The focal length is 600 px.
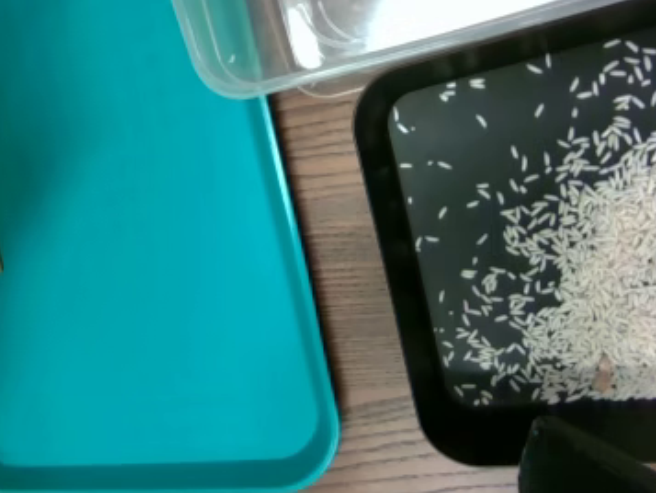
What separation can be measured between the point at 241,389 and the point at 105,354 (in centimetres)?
9.5

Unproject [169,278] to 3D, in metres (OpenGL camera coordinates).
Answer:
(-0.095, -0.019, -0.350)

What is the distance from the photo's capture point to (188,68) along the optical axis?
1.052 ft

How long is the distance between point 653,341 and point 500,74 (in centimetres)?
14.0

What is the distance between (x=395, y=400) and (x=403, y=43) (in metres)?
0.186

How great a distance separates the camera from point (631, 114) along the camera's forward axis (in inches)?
11.00

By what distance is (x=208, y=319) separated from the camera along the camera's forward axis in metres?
0.350

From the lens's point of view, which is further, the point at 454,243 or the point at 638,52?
the point at 454,243

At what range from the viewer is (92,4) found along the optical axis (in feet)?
1.065

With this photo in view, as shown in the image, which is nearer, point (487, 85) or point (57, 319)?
point (487, 85)

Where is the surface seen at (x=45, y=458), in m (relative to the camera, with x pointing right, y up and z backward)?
(-0.202, -0.153, -0.404)

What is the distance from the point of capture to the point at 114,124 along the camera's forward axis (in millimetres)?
337

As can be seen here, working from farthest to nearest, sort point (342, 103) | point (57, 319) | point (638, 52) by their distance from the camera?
point (57, 319) > point (342, 103) > point (638, 52)

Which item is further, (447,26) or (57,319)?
(57,319)

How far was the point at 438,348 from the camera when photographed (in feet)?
1.057

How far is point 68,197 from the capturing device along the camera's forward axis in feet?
1.163

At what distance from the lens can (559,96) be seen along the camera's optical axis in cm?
28.4

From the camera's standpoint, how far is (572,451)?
88mm

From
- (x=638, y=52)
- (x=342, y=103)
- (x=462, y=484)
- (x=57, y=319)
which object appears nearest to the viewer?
(x=638, y=52)

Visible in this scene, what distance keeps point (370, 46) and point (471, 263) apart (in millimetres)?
118

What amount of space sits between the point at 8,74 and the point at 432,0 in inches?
10.07

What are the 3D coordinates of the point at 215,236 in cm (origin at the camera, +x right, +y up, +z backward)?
(-6.5, 0.6, -33.8)

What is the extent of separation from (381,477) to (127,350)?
0.170 metres
